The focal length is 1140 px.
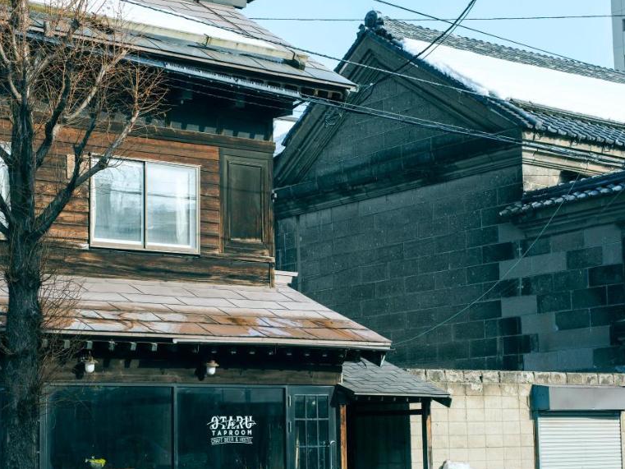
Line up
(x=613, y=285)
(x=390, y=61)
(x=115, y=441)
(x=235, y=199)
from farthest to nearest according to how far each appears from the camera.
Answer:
(x=390, y=61), (x=613, y=285), (x=235, y=199), (x=115, y=441)

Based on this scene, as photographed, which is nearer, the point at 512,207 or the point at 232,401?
the point at 232,401

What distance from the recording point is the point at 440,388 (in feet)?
66.6

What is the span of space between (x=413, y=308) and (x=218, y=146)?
1004 centimetres

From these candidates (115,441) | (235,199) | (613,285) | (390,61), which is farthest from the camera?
(390,61)

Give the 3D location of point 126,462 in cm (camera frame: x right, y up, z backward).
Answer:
(-274, -337, -1662)

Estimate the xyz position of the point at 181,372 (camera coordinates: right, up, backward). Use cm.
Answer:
(-197, -209, -1708)

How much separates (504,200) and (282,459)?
1024 centimetres

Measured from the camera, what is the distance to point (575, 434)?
22.5m

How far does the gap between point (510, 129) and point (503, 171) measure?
3.14ft

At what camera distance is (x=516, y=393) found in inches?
851

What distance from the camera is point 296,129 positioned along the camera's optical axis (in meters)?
31.1

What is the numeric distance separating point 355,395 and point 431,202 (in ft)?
33.0

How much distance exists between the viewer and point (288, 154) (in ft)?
104

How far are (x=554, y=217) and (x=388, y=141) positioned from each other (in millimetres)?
5947

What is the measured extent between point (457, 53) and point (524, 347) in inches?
373

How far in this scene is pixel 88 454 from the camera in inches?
641

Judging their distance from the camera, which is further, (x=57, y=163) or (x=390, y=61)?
(x=390, y=61)

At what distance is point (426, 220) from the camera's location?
2782 centimetres

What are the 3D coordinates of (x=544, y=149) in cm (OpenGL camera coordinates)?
(525, 191, -2583)

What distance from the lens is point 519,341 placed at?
25.2m

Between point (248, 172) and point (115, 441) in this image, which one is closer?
point (115, 441)

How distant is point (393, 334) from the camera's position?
93.0 ft
